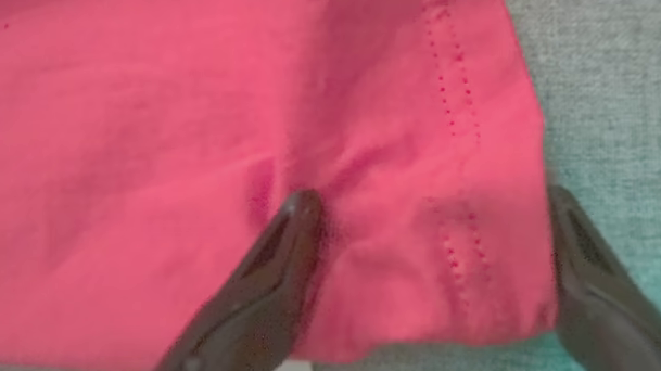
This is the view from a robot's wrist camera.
So how far is the red-and-white cloth garment at (105, 54) from the point at (573, 99)?
A. 10.3 centimeters B. 18.5 centimeters
Answer: A
If you stretched a string from the point at (293, 309) straight to the point at (598, 72), how long would it be?
A. 7.0 centimeters B. 3.2 centimeters C. 1.5 centimeters
Answer: A
Depth ordering question: the point at (598, 72) in front of the point at (83, 80) relative to the camera?
A. Yes B. No
Answer: A
Calculate the distance from the point at (509, 356) to the point at (240, 166).
A. 6.3 centimeters B. 3.7 centimeters
Answer: A
Which object, the point at (456, 72) or the red-and-white cloth garment at (105, 54), has more distance to the camera?
A. the red-and-white cloth garment at (105, 54) B. the point at (456, 72)
Answer: A
